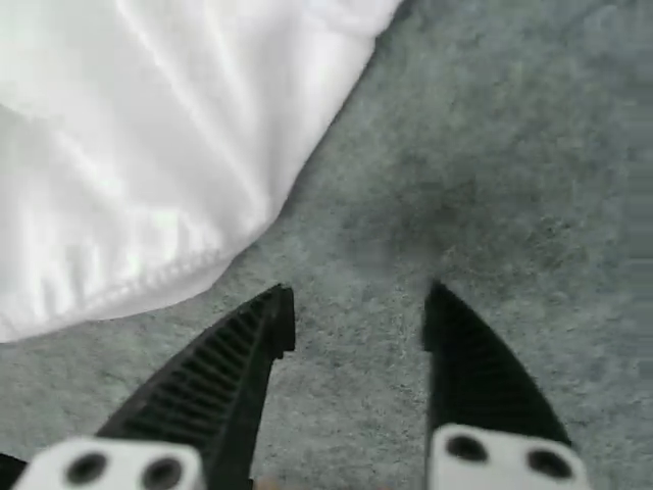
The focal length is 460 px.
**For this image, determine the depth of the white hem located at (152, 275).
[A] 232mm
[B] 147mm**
B

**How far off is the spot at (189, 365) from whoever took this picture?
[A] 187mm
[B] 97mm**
B

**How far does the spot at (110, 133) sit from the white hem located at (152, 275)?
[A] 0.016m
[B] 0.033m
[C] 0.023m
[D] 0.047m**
D

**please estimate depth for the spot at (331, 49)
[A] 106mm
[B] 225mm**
A

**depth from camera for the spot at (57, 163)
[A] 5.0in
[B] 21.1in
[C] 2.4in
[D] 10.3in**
A

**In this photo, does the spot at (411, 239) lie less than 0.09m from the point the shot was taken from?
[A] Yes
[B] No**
B

